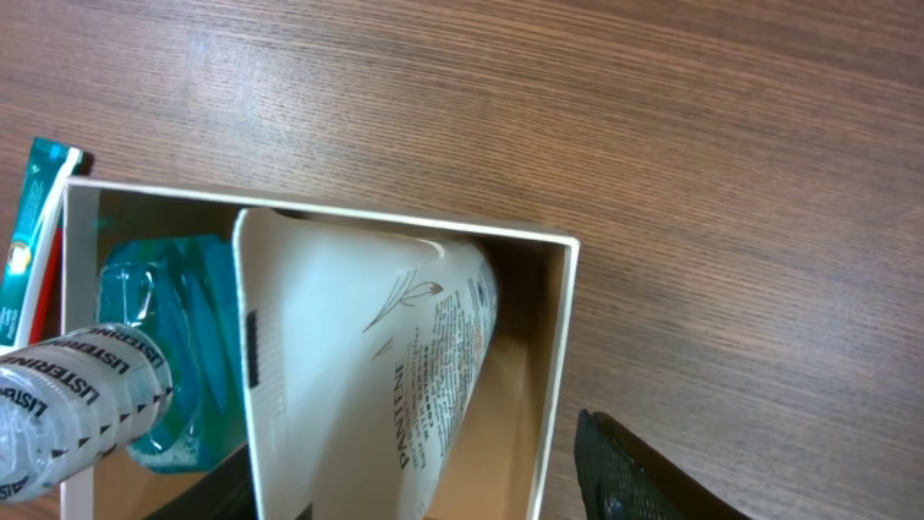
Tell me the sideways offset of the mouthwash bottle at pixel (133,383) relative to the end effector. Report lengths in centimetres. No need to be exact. About 8 cm left.
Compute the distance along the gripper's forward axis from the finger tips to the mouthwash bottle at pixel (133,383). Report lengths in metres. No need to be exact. The mouthwash bottle at pixel (133,383) is 0.02 m ahead.
